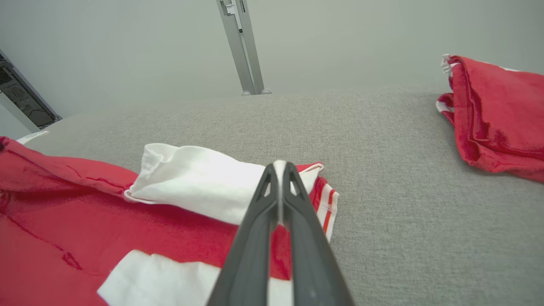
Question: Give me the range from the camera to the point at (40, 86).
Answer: Maybe 0.894 metres.

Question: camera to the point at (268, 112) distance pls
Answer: I'd estimate 0.334 metres.

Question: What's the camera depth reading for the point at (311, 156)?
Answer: It's about 0.240 metres away.

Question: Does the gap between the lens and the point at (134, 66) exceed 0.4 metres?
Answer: yes

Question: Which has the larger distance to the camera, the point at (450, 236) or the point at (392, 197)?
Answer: The point at (392, 197) is the more distant one.

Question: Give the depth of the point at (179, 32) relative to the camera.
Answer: Close to 0.639 metres.

